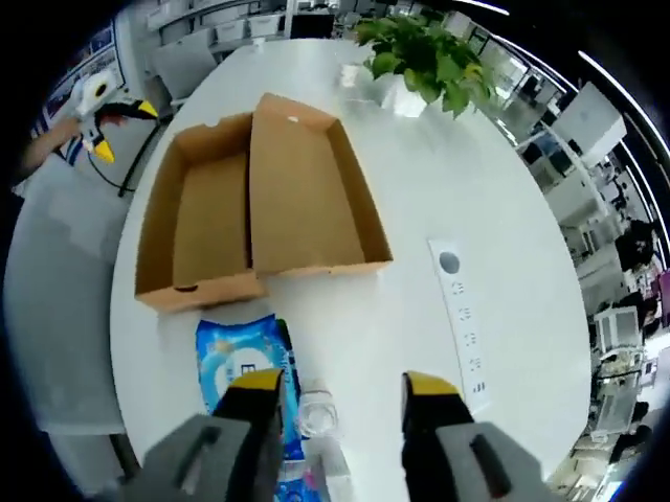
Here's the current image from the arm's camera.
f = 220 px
### I'd like the distance from the camera to the spot at (441, 321).
~30 centimeters

### How far away from the viewer does the spot at (213, 205) sit?
~30 centimeters

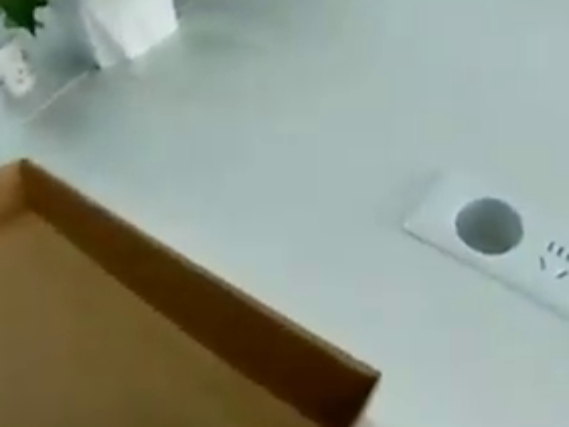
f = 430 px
### I'd like the distance from the camera to the spot at (375, 318).
~21 centimeters

### How far away from the viewer does the spot at (270, 310) sit?
~17 centimeters

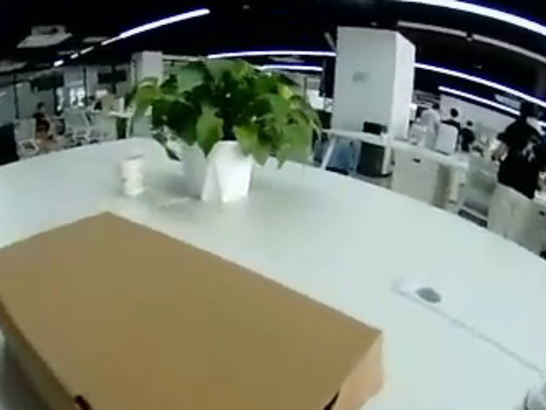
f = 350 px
### I'd like the distance from the camera to the spot at (100, 184).
~81 centimeters

### How far away from the viewer does the spot at (17, 371) sit?
~22 centimeters

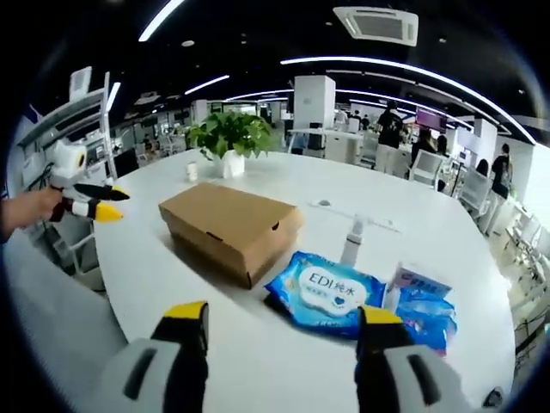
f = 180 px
### I'd like the distance from the camera to the spot at (182, 279).
~30 centimeters

### How far away from the viewer does the spot at (199, 224) sit?
~29 centimeters

